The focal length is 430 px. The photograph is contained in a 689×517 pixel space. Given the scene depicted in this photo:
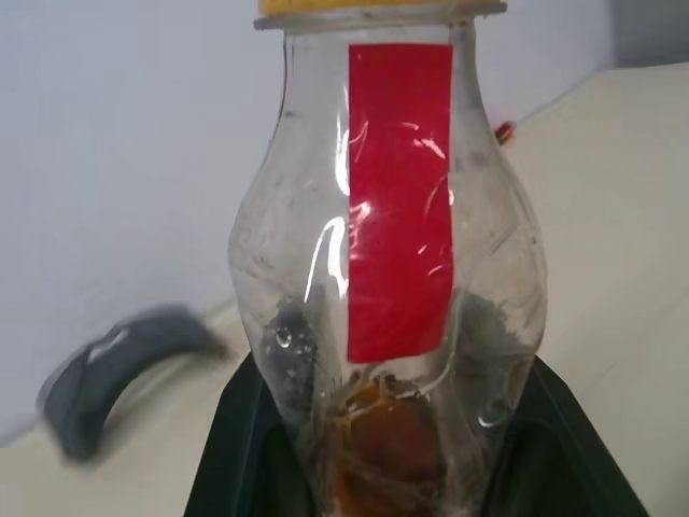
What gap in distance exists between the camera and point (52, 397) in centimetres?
40.8

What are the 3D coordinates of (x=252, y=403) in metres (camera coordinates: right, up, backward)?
(-0.014, -0.021, -0.064)

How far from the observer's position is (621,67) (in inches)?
31.97

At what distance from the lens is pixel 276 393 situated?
0.068 metres

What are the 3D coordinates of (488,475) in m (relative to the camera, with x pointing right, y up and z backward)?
(0.023, -0.035, -0.068)

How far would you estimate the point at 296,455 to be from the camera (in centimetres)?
6.7

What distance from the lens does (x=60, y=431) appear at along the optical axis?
1.331 ft

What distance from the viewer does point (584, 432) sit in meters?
0.062

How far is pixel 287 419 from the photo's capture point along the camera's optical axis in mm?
66

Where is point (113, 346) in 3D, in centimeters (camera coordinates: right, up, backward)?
(-23.9, -8.9, -43.7)

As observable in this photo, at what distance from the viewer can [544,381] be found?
0.225 ft

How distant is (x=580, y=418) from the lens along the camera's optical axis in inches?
2.53
